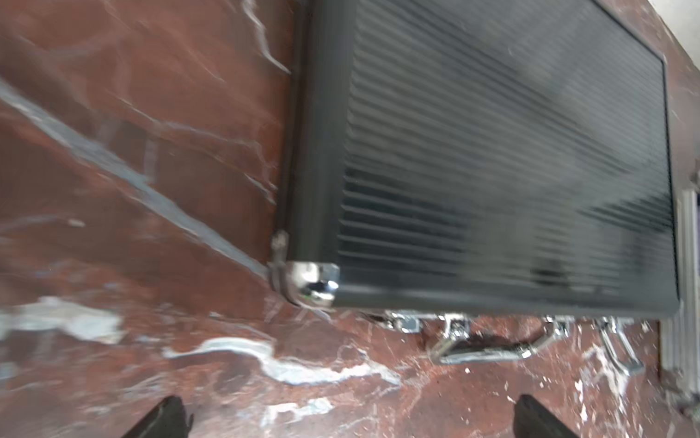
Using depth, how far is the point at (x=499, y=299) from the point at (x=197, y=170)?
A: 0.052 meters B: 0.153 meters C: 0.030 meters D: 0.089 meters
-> B: 0.153 meters
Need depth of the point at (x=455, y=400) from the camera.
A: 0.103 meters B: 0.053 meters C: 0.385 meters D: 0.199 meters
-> D: 0.199 meters
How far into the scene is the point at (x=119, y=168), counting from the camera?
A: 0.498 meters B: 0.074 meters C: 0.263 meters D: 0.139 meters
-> D: 0.139 meters
